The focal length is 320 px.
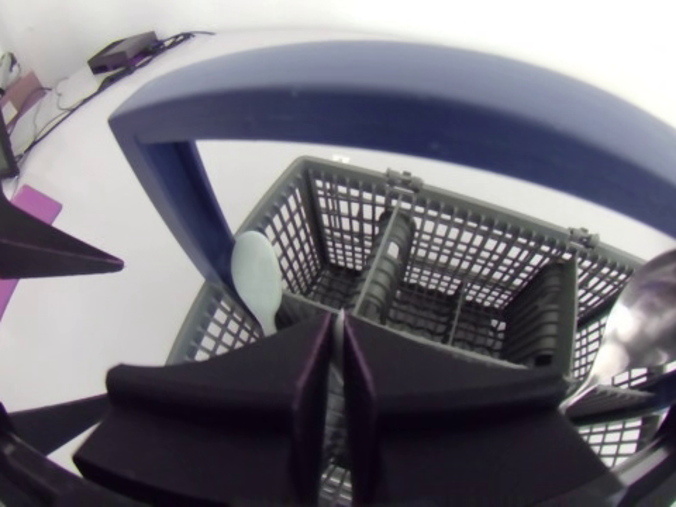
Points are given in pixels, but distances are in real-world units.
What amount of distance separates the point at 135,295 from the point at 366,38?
567mm

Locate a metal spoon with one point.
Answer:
(664,303)

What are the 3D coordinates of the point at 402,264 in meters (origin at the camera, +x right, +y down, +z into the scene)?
(0.034, 0.006, 0.166)

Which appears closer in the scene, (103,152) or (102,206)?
(102,206)

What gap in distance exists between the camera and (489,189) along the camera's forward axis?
0.297m

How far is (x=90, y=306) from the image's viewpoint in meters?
0.258

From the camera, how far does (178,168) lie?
0.075 meters

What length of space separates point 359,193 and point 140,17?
985mm

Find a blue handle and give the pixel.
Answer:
(466, 106)

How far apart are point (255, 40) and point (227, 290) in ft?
2.100

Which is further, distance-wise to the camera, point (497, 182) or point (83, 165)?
point (83, 165)

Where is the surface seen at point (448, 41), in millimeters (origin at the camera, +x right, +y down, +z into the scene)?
(210, -399, 483)

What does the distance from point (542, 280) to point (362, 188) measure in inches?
4.36

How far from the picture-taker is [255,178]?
32.7cm

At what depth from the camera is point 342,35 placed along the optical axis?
20.52 inches

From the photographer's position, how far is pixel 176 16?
592mm

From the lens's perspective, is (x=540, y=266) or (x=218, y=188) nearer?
(x=540, y=266)

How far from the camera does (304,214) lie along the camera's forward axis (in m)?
0.189

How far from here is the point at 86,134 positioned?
44.3cm
